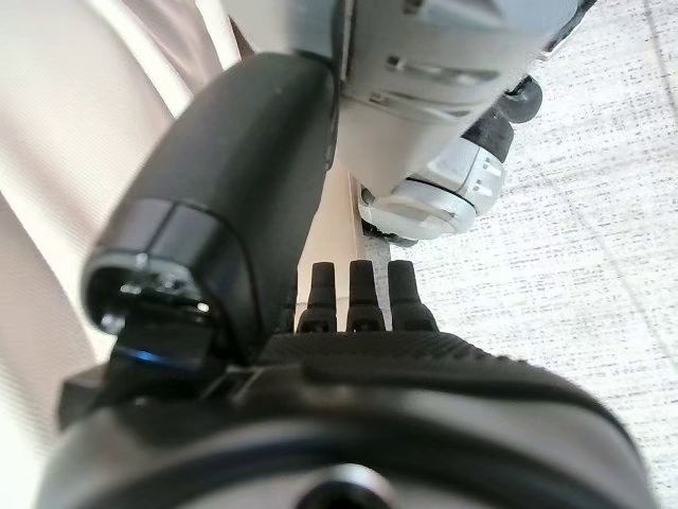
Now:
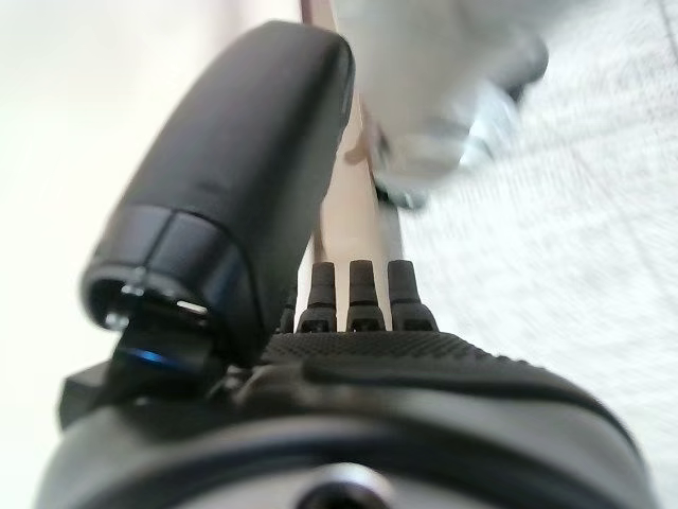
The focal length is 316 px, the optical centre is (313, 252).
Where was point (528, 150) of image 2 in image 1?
[519, 186]
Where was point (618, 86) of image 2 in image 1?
[613, 125]
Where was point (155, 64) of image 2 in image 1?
[125, 114]
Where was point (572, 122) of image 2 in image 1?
[565, 161]
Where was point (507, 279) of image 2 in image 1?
[499, 319]
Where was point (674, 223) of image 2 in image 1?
[670, 267]
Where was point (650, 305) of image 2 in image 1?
[645, 352]
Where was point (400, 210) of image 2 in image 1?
[390, 244]
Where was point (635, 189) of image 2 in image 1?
[629, 231]
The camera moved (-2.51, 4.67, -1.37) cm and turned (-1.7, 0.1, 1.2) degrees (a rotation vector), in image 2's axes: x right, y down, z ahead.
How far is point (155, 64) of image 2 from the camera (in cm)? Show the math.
Match in image 1: (125, 114)
Lens distortion: small
Without the rotation = (125, 114) rotated by (1.7, -0.1, -1.2) degrees = (119, 107)
Shift in y = 107 - 64 = 43 px
Pixels from centre = 107 - 252 = -145 px
Depth = (focal length × move down - pixels from centre × move ahead) / shift = (316 × 4.67 - (-145) × (-1.37)) / 43 = (1475.72 - 198.65) / 43 = 1277.07 / 43 = 29.7 cm
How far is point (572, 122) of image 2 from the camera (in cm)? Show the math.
Match in image 1: (565, 161)
Lens distortion: small
Without the rotation = (565, 161) rotated by (1.7, -0.1, -1.2) degrees = (564, 146)
Shift in y = 146 - 122 = 24 px
Pixels from centre = 146 - 252 = -106 px
Depth = (focal length × move down - pixels from centre × move ahead) / shift = (316 × 4.67 - (-106) × (-1.37)) / 24 = (1475.72 - 145.22) / 24 = 1330.5 / 24 = 55.4 cm
